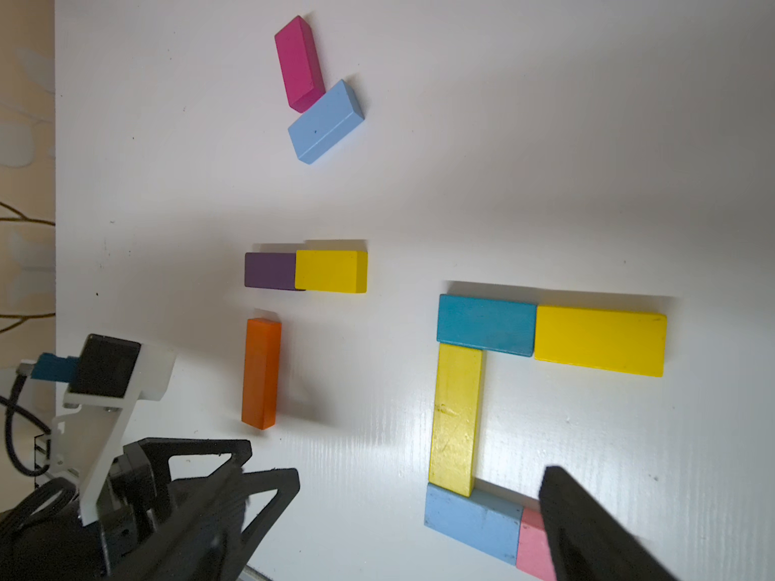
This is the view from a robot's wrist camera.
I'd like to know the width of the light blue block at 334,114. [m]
Around 0.033 m.

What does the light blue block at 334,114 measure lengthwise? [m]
Around 0.061 m.

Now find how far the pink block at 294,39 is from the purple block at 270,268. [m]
Around 0.172 m.

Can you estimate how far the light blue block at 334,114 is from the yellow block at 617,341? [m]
Around 0.232 m.

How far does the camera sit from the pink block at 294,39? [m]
Around 0.272 m.

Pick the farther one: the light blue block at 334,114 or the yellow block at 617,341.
The light blue block.

